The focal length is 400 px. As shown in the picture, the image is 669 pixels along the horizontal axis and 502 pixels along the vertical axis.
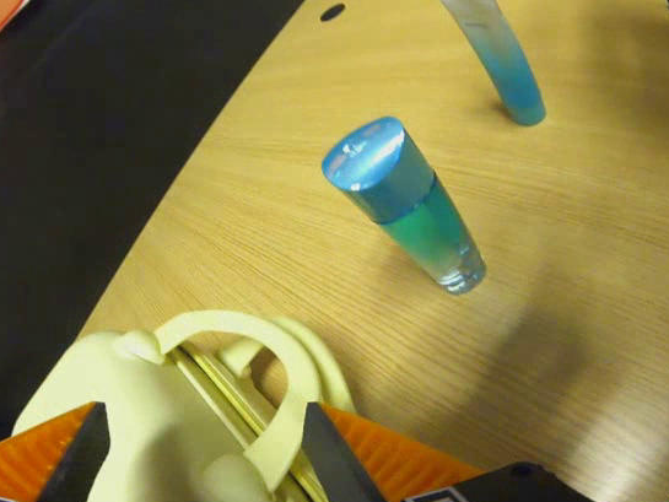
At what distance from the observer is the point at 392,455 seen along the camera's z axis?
0.331 ft

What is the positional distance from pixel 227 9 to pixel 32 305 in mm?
714

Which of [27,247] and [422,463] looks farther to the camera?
[27,247]

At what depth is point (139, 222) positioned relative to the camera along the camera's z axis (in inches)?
23.77

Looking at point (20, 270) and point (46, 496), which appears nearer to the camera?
point (46, 496)

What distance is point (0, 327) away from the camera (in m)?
0.456

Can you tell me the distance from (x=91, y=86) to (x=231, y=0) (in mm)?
345

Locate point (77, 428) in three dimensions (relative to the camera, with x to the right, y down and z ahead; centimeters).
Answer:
(-7.5, 6.7, 9.3)

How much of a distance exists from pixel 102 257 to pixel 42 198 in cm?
15.5

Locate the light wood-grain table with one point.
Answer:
(621, 285)

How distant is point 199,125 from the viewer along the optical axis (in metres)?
0.643

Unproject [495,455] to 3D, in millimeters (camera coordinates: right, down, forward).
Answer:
(114, 139, 202)

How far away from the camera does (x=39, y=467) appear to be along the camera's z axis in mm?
66

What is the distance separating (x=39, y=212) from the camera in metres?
0.470

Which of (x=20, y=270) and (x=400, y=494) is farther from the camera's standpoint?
(x=20, y=270)

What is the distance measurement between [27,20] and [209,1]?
338mm

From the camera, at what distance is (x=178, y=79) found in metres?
0.581

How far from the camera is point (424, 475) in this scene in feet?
0.292
